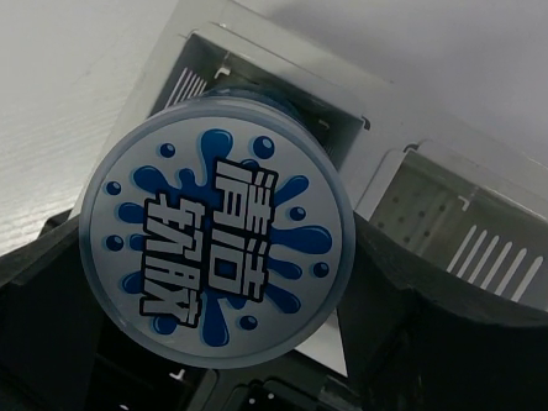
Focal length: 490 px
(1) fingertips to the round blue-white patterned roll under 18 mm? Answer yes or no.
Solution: no
